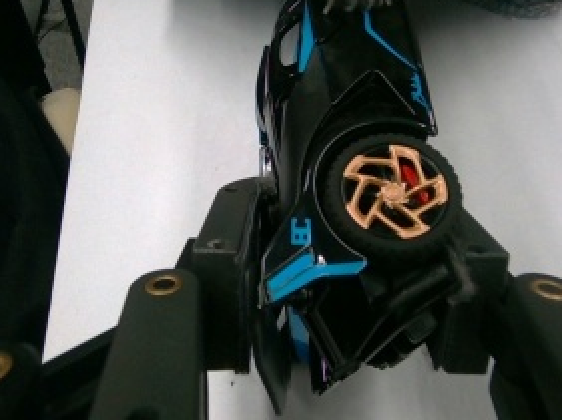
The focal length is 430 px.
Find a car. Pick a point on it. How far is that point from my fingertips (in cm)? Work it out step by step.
Where the fingertips would meet: at (320, 206), depth ≈ 11.2 cm
Car: at (369, 273), depth ≈ 6.2 cm
Forward = object depth − fingertip depth = 6.2 − 11.2 = -5.0 cm
Right of the fingertips ≈ 0.3 cm
Down from the fingertips ≈ 0.7 cm
Straight-line distance = √(forward² + right² + down²) = √((-5.0)² + 0.3² + 0.7²) = 5.1 cm
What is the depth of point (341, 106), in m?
0.072
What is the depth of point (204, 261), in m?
0.068
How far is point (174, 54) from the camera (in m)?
0.179
